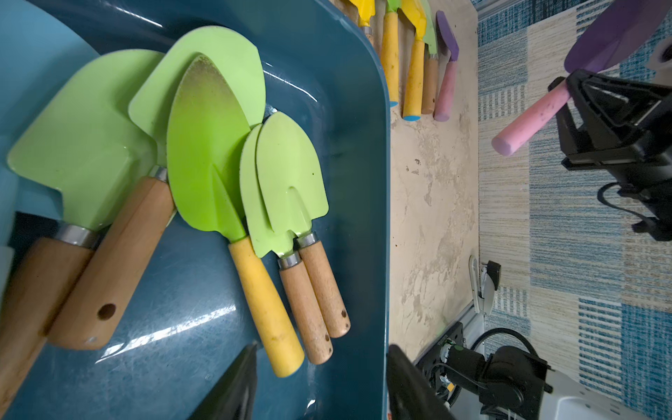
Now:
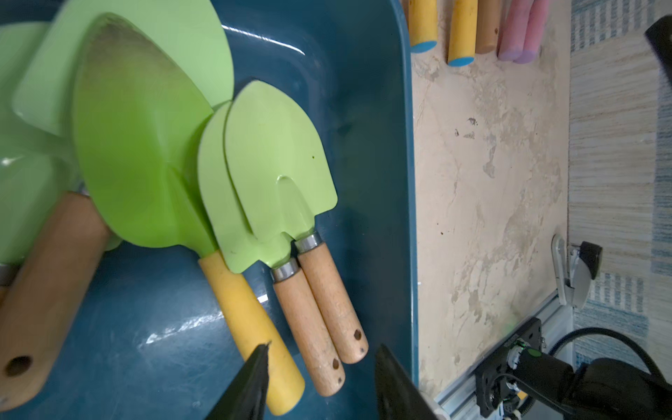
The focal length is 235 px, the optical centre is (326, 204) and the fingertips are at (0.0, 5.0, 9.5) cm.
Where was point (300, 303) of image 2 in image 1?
[303, 286]
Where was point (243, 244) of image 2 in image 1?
[263, 235]
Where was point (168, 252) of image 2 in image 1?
[207, 236]
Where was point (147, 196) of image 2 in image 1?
[200, 187]
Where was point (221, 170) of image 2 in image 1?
[252, 175]
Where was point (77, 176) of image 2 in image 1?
[152, 166]
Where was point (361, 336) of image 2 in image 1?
[345, 315]
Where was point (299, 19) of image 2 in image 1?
[313, 73]
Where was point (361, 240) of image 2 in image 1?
[347, 241]
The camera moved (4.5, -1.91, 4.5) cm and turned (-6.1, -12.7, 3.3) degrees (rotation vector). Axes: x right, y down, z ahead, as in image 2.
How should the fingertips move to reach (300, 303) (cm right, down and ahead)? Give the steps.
Match in image 1: (303, 286)
Lens distortion: small
With the camera's turn undone = (303, 286) rotated by (6.1, 12.7, -3.3) degrees = (359, 259)
Parallax in x = 359 - 300 = 59 px
Pixels from centre = 359 - 326 = 33 px
Depth = (focal length × move right - pixels from centre × move ahead) / parallax = (235 × 4.5 - 33 × 4.5) / 59 = (1057.5 - 148.5) / 59 = 909 / 59 = 15.4 cm
Right of the camera ≈ -1.7 cm
Down from the camera ≈ 6.2 cm
From the fingertips = (right, down, depth) - fingertips = (-1.7, 6.2, 15.4) - (0.0, 5.0, 9.5) = (-1.7, 1.2, 5.9) cm
Between the fingers? no
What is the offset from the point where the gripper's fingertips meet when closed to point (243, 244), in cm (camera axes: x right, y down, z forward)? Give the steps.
Match in image 1: (263, 235)
Lens distortion: small
With the camera's turn undone = (263, 235) rotated by (6.1, 12.7, -3.3) degrees = (318, 211)
Parallax in x = 318 - 243 = 75 px
Pixels from centre = 318 - 326 = -8 px
Depth = (focal length × move right - pixels from centre × move ahead) / parallax = (235 × 4.5 - (-8) × 4.5) / 75 = (1057.5 - (-36)) / 75 = 1093.5 / 75 = 14.6 cm
Right of the camera ≈ -5.2 cm
Down from the camera ≈ 2.3 cm
From the fingertips = (right, down, depth) - fingertips = (-5.2, 2.3, 14.6) - (0.0, 5.0, 9.5) = (-5.2, -2.7, 5.1) cm
Between the fingers? no
